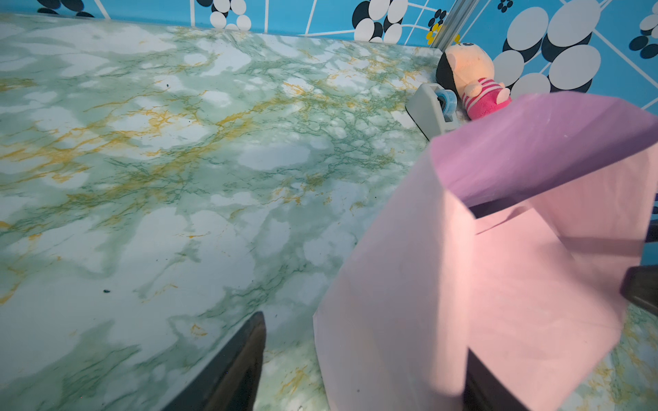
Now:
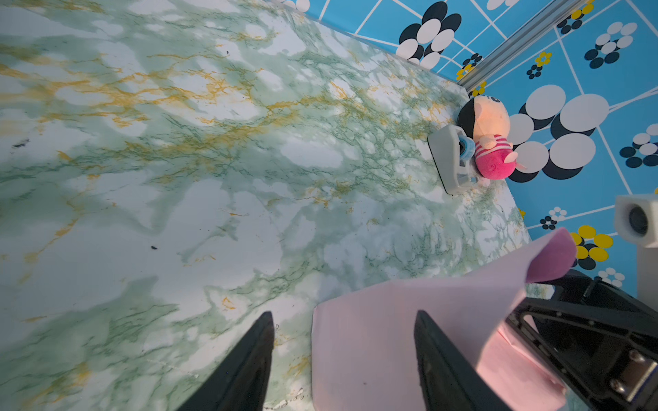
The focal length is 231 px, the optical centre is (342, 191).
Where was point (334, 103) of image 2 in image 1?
[291, 101]
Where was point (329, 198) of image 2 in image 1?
[300, 194]
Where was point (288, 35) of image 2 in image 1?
[230, 53]
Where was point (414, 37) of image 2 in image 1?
[367, 16]
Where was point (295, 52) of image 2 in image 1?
[241, 66]
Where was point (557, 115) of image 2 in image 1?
[545, 36]
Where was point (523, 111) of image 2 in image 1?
[507, 47]
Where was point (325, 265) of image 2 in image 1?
[307, 263]
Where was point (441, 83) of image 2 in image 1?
[410, 51]
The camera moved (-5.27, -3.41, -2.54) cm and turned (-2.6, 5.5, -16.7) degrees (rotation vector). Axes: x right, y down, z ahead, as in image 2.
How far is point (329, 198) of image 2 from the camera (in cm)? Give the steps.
In image 1: (300, 194)
Lens distortion: small
Corrected for the turn = (300, 194) rotated by (2.6, -5.5, 16.7) degrees = (279, 168)
Parallax in x = 279 - 329 = -50 px
Pixels from centre = 279 - 342 = -63 px
Depth = (focal length * move right - pixels from centre * move ahead) / parallax = (231 * (-5.27) - (-63) * (-2.54)) / (-50) = (-1217.37 - 160.02) / (-50) = -1377.39 / (-50) = 27.5 cm
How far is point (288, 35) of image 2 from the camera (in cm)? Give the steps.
In image 1: (230, 53)
Lens distortion: small, but non-square pixels can throw off triangulation
Estimated depth ≈ 34.2 cm
